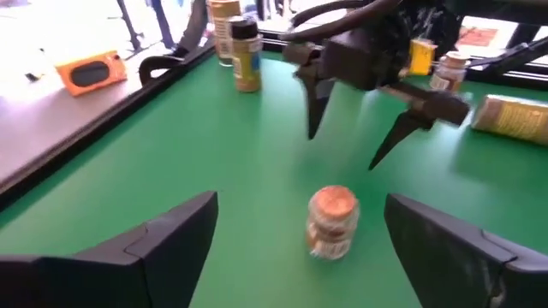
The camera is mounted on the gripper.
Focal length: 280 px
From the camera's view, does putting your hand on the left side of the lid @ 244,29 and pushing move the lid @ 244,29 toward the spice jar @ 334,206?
yes
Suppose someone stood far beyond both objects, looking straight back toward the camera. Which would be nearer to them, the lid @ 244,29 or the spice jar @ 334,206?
the lid
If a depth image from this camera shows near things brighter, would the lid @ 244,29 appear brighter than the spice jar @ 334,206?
no
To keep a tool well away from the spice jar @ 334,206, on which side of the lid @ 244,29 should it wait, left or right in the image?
left
